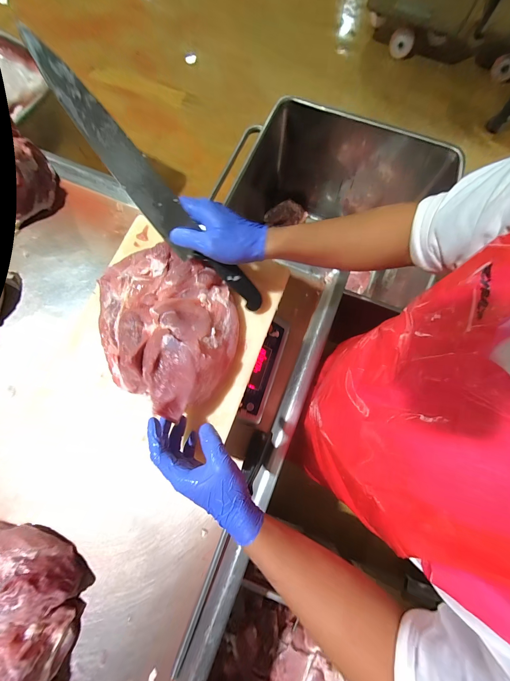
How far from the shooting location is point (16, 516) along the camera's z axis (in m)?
0.478

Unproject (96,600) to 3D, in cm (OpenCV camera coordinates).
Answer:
(-27.4, 45.0, 45.0)

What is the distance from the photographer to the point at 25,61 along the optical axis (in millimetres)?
965

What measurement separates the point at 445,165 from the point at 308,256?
906mm

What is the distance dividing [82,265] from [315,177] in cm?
116.2

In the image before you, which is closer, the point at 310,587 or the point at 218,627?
the point at 310,587

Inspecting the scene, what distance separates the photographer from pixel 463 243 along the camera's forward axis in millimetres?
274

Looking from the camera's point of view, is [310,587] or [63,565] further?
[63,565]

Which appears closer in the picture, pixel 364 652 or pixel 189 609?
pixel 364 652

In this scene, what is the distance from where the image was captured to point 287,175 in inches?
49.46

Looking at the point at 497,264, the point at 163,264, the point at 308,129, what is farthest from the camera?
the point at 308,129

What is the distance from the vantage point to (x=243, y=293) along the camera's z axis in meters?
0.408

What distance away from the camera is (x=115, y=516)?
1.597 ft

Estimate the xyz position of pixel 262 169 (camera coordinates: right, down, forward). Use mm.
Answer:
(37, -812, 1233)

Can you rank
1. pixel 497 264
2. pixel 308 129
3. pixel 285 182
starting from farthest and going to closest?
pixel 285 182 → pixel 308 129 → pixel 497 264

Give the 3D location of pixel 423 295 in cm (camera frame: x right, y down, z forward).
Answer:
(17.7, -4.7, 27.3)

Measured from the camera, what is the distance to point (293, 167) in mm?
1214

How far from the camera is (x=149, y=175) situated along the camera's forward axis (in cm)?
30.8

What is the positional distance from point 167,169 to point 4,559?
1858 millimetres

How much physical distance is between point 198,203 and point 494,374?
342 mm

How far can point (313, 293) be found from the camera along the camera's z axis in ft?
1.973

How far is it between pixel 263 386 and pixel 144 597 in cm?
41.8

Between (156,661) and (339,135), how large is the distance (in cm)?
163.7
